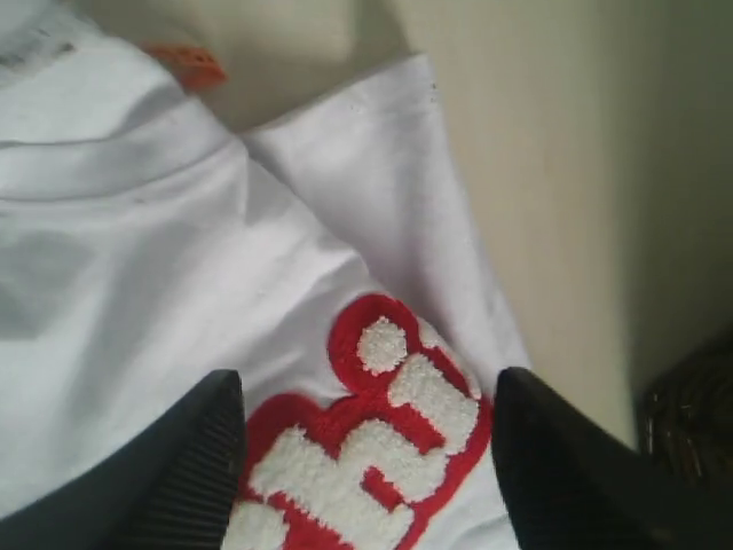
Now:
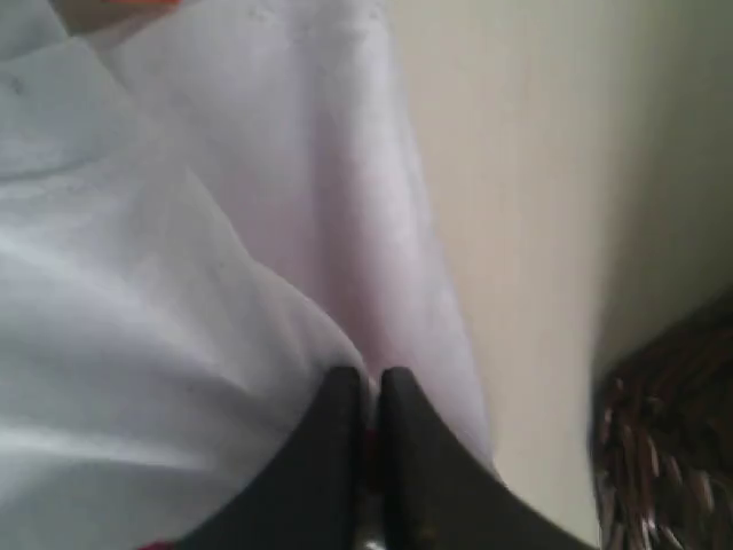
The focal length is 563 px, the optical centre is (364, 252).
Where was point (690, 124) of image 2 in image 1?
[681, 184]
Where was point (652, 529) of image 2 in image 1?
hidden
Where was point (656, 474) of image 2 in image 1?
[699, 470]
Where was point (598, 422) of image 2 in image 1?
[642, 434]
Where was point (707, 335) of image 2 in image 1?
[724, 356]
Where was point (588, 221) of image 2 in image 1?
[612, 260]
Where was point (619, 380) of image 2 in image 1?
[654, 395]
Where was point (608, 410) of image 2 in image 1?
[650, 421]
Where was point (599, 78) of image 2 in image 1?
[607, 153]
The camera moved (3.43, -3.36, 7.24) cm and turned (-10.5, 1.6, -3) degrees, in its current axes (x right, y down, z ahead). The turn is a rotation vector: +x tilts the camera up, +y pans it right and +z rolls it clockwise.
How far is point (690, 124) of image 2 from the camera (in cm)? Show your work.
In image 1: (681, 184)
Lens distortion: small
With the camera's turn undone = (681, 184) rotated by (10.5, -1.6, 3) degrees = (678, 95)
Parallax in y = 95 - 124 = -29 px
Pixels from centre = 95 - 252 = -157 px
Depth = (focal length * move down - pixels from centre * move ahead) / parallax = (563 * (-3.36) - (-157) * 7.24) / (-29) = (-1891.68 - (-1136.68)) / (-29) = -755 / (-29) = 26.0 cm
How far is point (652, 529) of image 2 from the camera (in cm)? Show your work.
In image 1: hidden, so can't triangulate
Depth: about 29.2 cm
